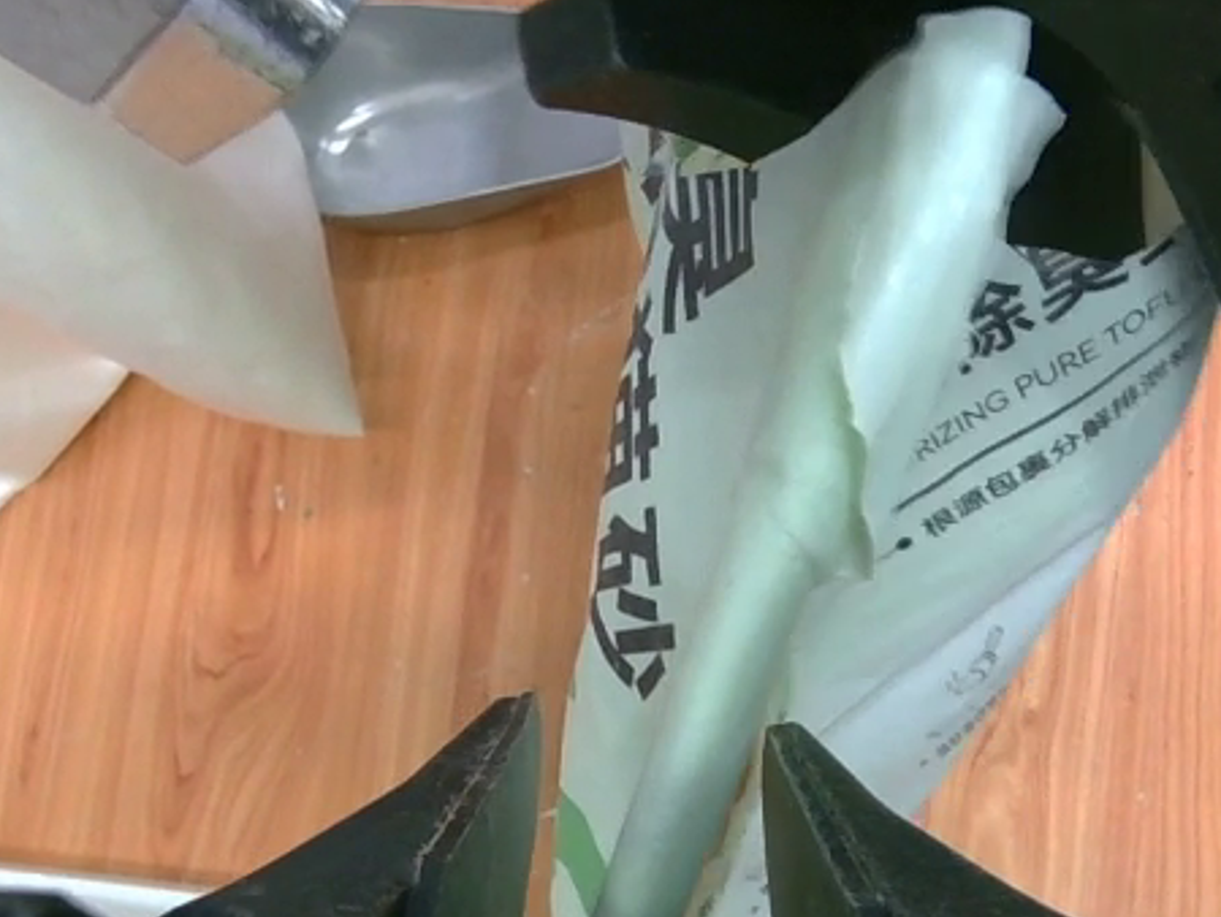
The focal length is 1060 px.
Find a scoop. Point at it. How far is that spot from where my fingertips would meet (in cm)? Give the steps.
Where the fingertips would meet: pixel (649, 733), depth ~ 14.9 cm
Scoop: pixel (424, 128), depth ~ 40.1 cm
Forward = object depth - fingertip depth = 40.1 - 14.9 = 25.2 cm
Right of the fingertips ~ -8.7 cm
Down from the fingertips ~ -19.8 cm
Straight-line distance = sqrt(forward**2 + right**2 + down**2) = sqrt(25.2**2 + (-8.7)**2 + (-19.8)**2) = 33.2 cm
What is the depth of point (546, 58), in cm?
12.2
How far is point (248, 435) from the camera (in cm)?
40.8
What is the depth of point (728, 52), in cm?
12.1
